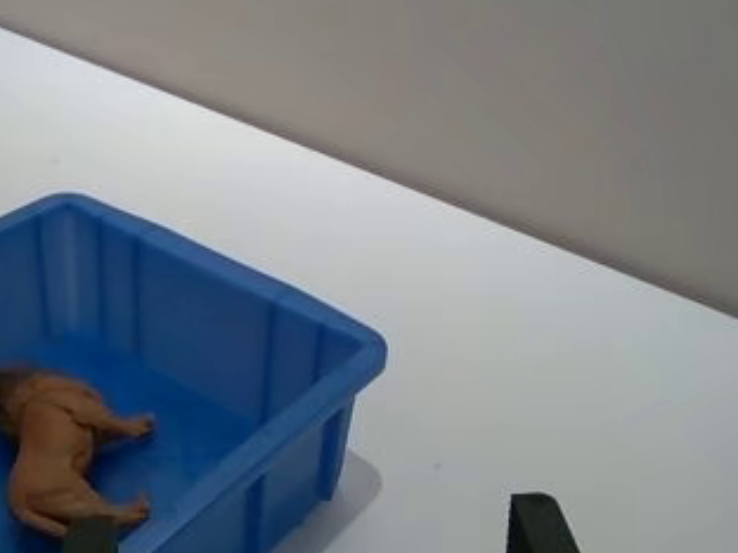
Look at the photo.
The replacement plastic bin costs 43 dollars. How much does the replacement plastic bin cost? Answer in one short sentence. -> The replacement plastic bin costs 43 dollars.
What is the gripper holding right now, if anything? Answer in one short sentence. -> The gripper is open and does not appear to be holding anything.
Please tell me the depth of the brown doll seen at (67,447) as seen from the camera. Report lengths in mm. -> ~342 mm
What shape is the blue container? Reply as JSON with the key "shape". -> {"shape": "rectangular with rounded corners"}
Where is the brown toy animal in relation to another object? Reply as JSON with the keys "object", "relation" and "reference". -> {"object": "brown toy animal", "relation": "in", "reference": "blue plastic box"}
